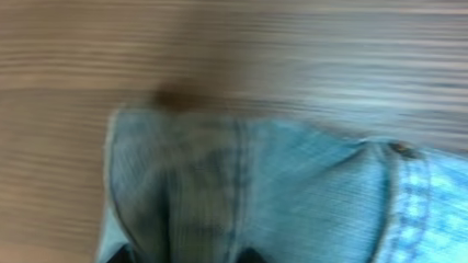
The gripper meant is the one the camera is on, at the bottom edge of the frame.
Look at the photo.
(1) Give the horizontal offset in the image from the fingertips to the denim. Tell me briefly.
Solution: About 0.094 m right.
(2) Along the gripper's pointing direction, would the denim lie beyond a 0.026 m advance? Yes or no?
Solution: Yes.
